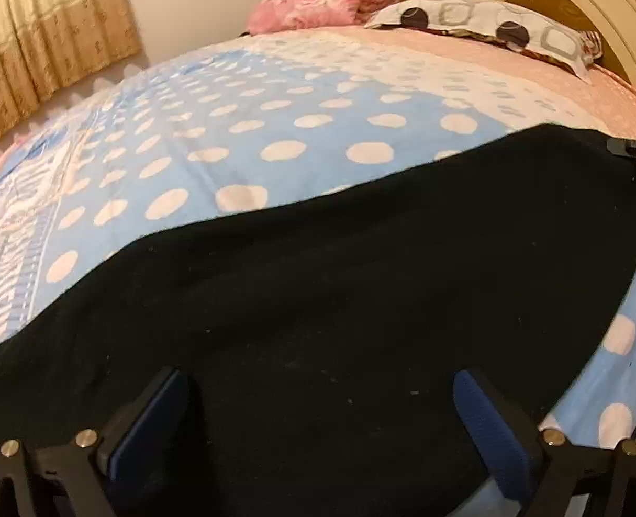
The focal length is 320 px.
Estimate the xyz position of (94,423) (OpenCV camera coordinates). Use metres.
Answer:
(-0.080, 0.057, 0.082)

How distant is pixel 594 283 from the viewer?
0.377 feet

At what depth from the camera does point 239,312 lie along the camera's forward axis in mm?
111

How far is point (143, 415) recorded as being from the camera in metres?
0.07

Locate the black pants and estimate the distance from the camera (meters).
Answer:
(309, 338), 0.106 meters

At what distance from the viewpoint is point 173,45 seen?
63.82 inches

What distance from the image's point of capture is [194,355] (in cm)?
10.1

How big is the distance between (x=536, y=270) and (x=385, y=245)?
0.07m

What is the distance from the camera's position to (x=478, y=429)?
0.249 ft

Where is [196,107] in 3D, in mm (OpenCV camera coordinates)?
(-145, -184, 335)

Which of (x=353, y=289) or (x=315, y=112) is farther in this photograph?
(x=315, y=112)

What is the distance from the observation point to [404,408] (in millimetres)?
90

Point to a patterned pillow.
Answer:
(486, 24)

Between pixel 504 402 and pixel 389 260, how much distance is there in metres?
0.07

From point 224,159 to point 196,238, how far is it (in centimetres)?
10.8

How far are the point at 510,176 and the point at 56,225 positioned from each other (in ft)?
1.12

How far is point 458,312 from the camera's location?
11.1cm

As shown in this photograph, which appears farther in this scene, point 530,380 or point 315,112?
point 315,112

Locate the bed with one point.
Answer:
[277, 129]
